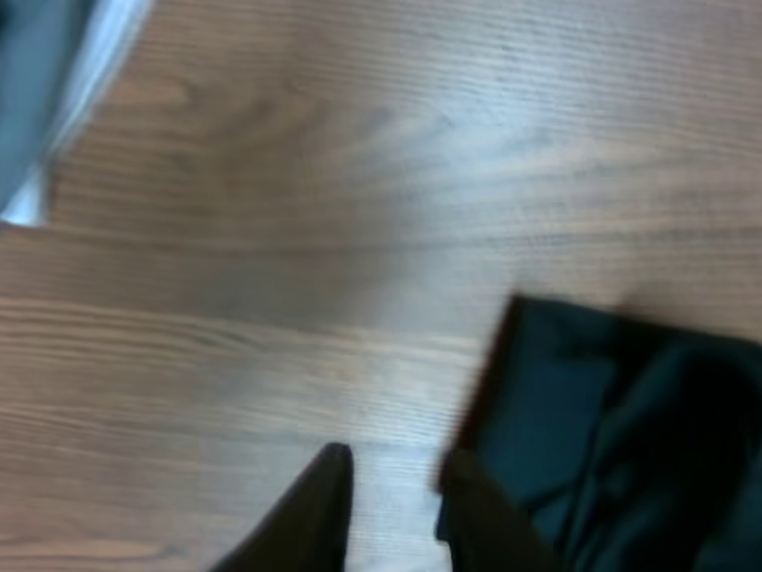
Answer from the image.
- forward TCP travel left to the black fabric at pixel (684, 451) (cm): 15
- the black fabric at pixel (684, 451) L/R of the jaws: right
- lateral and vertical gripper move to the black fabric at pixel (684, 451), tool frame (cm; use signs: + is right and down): [16, 14]
